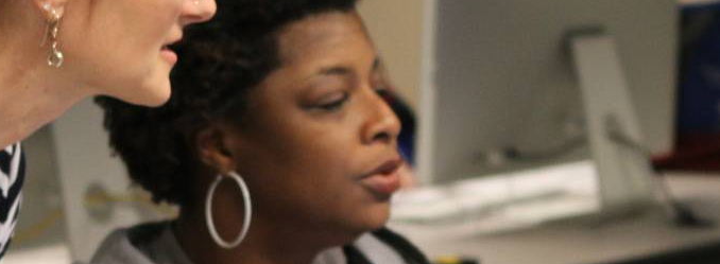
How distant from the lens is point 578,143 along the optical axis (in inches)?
104

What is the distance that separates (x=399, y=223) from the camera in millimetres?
2534

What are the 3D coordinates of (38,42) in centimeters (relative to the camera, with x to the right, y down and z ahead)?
(-22, -6, 115)

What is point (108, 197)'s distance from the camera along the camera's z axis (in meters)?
2.07

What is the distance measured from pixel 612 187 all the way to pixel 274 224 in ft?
4.17

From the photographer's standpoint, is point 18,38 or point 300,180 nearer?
point 18,38

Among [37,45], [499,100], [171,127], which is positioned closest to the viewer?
[37,45]

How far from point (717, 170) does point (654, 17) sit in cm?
36

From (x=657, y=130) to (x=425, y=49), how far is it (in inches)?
23.6

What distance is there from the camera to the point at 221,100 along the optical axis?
4.79ft

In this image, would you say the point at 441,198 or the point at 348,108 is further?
the point at 441,198

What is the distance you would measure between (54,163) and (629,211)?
1.00 m

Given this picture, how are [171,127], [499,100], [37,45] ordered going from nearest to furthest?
1. [37,45]
2. [171,127]
3. [499,100]

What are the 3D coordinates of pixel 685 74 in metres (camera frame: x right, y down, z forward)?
(0.57, -0.10, 2.89)

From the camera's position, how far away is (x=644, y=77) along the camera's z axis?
8.92 ft

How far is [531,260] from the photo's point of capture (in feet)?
7.50

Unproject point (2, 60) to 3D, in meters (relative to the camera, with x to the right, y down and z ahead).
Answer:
(-0.25, -0.05, 1.15)

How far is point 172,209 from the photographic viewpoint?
162cm

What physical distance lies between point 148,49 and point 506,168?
4.69ft

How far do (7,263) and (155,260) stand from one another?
2.94 feet

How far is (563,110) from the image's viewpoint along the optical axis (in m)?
2.61

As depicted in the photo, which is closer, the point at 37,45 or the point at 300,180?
the point at 37,45

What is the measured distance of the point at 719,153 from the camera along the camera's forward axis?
2919 millimetres
